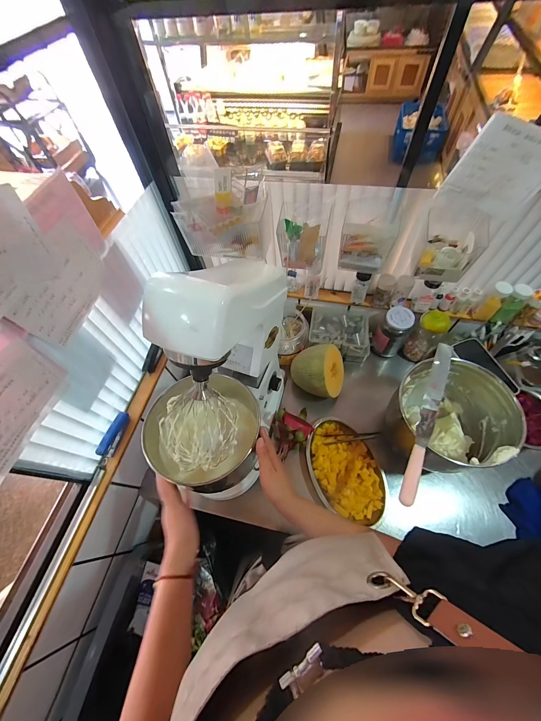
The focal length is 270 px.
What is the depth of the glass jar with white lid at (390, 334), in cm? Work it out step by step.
Edge pixels: (406, 307), (378, 356)
Actual size ~ 16.6 cm
Apparent size = sqrt((406 - 378)**2 + (356 - 307)**2) = 56 px
Depth = focal length * actual size / apparent size = 270 * 16.6 / 56 = 80.0 cm
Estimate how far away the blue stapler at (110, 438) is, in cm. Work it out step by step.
Edge pixels: (126, 412), (100, 458)
Actual size ~ 12.1 cm
Apparent size = sqrt((126 - 100)**2 + (458 - 412)**2) = 53 px
Depth = focal length * actual size / apparent size = 270 * 12.1 / 53 = 61.6 cm
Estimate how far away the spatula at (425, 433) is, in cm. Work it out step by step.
Edge pixels: (447, 344), (403, 506)
Actual size ~ 33.3 cm
Apparent size = sqrt((447 - 403)**2 + (506 - 344)**2) = 168 px
Depth = focal length * actual size / apparent size = 270 * 33.3 / 168 = 53.5 cm
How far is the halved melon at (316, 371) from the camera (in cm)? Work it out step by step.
Edge pixels: (321, 344), (321, 398)
Actual size ~ 14.8 cm
Apparent size = 398 - 344 = 54 px
Depth = focal length * actual size / apparent size = 270 * 14.8 / 54 = 74.0 cm
